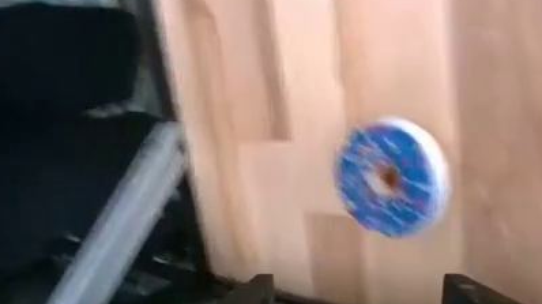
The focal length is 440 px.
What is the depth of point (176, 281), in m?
0.284
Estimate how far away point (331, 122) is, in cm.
21.6
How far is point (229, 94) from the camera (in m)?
0.253
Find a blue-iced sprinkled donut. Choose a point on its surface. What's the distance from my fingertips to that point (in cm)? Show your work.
Where the fingertips would meet: at (363, 291), depth ≈ 10.9 cm
Blue-iced sprinkled donut: at (391, 168), depth ≈ 18.2 cm
Forward = object depth − fingertip depth = 18.2 − 10.9 = 7.3 cm
Right of the fingertips ≈ 1.8 cm
Down from the fingertips ≈ -3.8 cm
Total distance = √(forward² + right² + down²) = √(7.3² + 1.8² + (-3.8)²) = 8.4 cm
